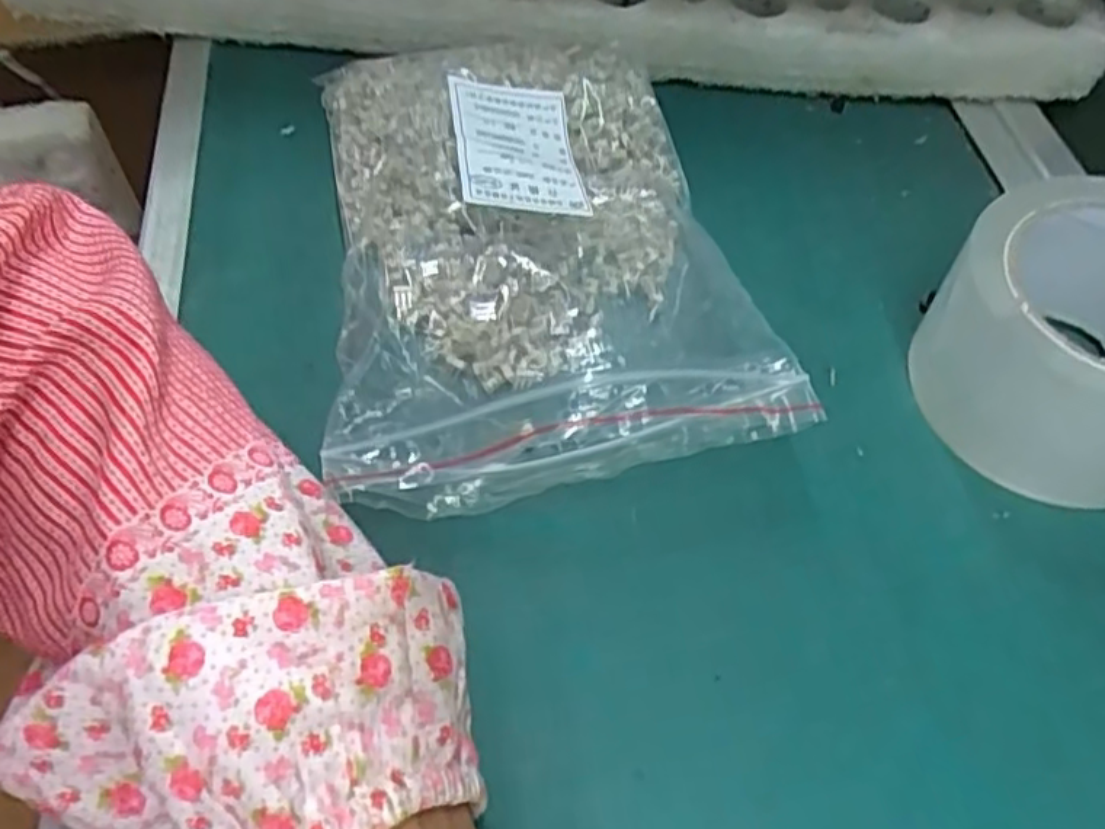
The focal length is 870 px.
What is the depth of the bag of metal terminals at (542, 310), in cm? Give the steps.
Edge pixels: (330, 415), (825, 415)
Physical size: about 20.1 cm
Apparent size = 825 - 330 = 495 px
Depth = focal length * physical size / apparent size = 870 * 20.1 / 495 = 35.3 cm
